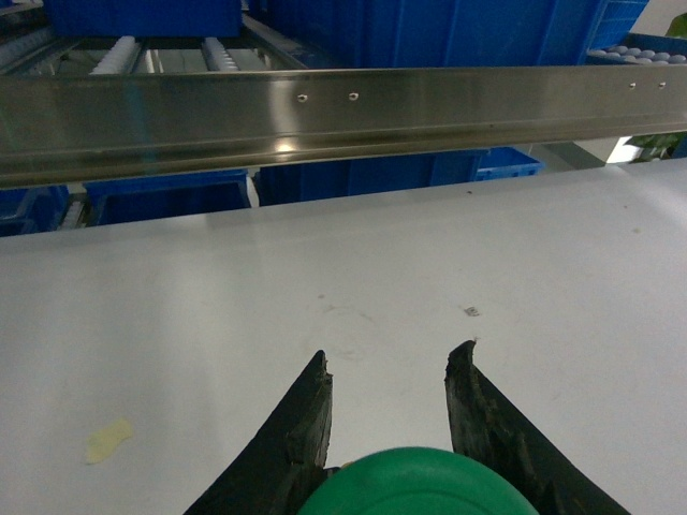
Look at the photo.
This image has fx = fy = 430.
dist the surface at 509,226 to the surface at 55,402, in m? Format: JSON
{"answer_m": 0.523}

What's the depth to the green button at 413,485, in m? Format: JSON
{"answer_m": 0.063}

I need to know which of the surface at 350,269 and the surface at 55,402 is farther from the camera. Format: JSON
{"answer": "surface at 350,269"}

how far between the green button at 413,485 and the surface at 584,324
Measure in m. Format: JSON
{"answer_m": 0.452}

For the surface at 455,202 and the surface at 584,324, whose distance to the camera is larger? Format: JSON
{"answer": "surface at 455,202"}

Which one is closer up, the surface at 368,70 or the surface at 509,226? Format: JSON
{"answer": "surface at 368,70"}

Camera distance of the surface at 83,315, in m? Format: JSON
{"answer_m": 0.396}

How far apart are the surface at 368,70 and the surface at 83,315 in real space, point to point, in m? Format: JSON
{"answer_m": 0.372}

